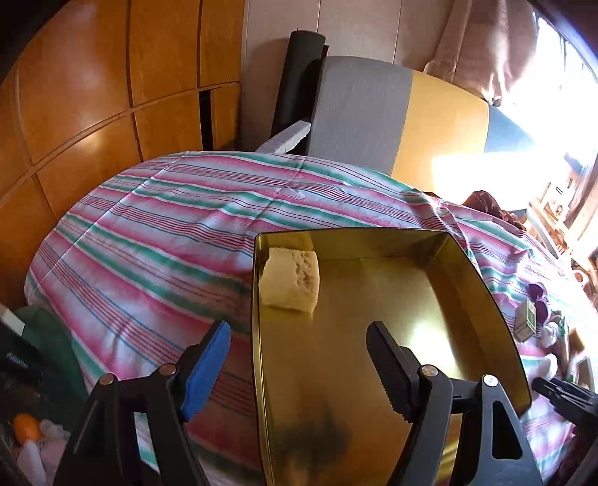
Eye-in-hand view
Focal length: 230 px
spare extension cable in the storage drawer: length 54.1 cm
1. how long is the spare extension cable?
54.1 cm
2. how far away is the spot at pixel (409, 345) from the camera in this shot
Measure in mm. Tell me briefly.
Somewhere near 219 millimeters.
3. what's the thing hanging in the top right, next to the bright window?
a curtain
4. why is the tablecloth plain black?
It isn't plain black, it has pink, green and white stripes.
5. What distance is there between the gold tin tray near (485, 298) and the yellow sponge near (291, 280) (mm)? Tell me briefly.
About 242 millimeters, straight-line.
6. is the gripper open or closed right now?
open
